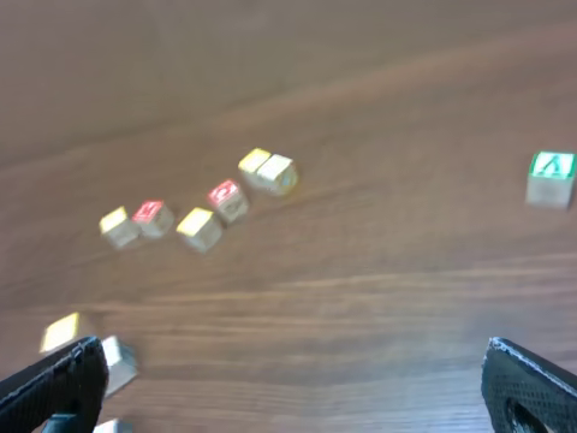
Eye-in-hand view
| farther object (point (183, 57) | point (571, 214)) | point (183, 57) |
